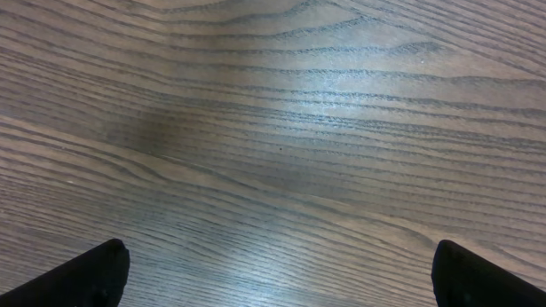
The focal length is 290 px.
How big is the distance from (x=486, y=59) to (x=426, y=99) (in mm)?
46

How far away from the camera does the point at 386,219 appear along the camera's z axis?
20.5 centimetres

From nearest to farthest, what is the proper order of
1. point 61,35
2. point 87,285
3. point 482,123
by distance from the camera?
point 87,285, point 61,35, point 482,123

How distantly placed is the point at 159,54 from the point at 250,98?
2.42 inches

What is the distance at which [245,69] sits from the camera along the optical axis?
180 mm

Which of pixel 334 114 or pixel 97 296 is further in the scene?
pixel 334 114

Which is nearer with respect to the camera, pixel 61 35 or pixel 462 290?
pixel 462 290

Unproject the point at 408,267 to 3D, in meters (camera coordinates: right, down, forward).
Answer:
(0.102, 0.086, 0.214)

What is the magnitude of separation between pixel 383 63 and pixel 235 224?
0.477 ft

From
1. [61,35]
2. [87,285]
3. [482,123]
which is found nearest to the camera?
[87,285]

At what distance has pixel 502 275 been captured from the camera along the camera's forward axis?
0.220ft

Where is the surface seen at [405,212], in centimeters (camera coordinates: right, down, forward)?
(9.5, 4.2, 20.5)

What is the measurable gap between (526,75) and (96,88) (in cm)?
27.9

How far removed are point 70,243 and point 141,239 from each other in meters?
0.049

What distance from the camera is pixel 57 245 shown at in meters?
0.199

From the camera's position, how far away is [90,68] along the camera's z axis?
0.579 ft

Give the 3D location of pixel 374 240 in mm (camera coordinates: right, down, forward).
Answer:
(74, 64, 208)

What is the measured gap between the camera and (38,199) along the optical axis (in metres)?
0.191

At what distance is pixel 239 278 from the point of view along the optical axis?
209 mm

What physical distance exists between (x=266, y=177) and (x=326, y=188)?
1.64 inches

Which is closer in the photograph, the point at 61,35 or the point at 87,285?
the point at 87,285

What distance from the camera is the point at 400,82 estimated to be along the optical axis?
18.6 centimetres

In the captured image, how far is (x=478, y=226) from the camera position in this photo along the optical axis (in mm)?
209
